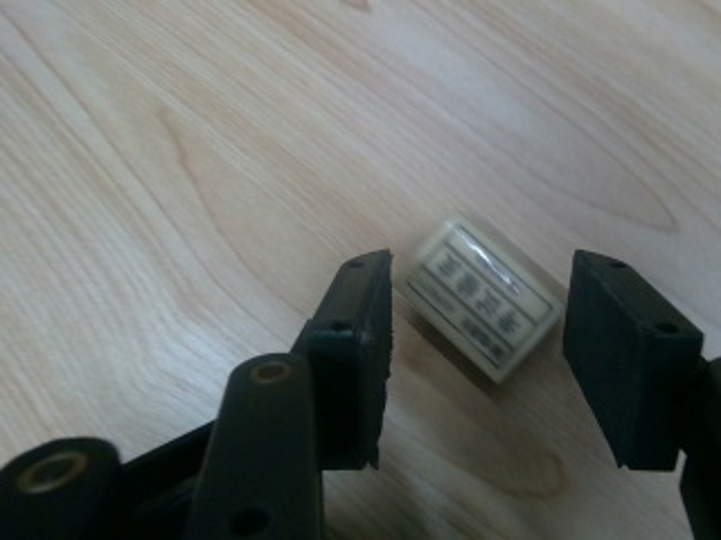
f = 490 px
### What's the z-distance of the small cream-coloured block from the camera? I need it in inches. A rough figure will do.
4 inches

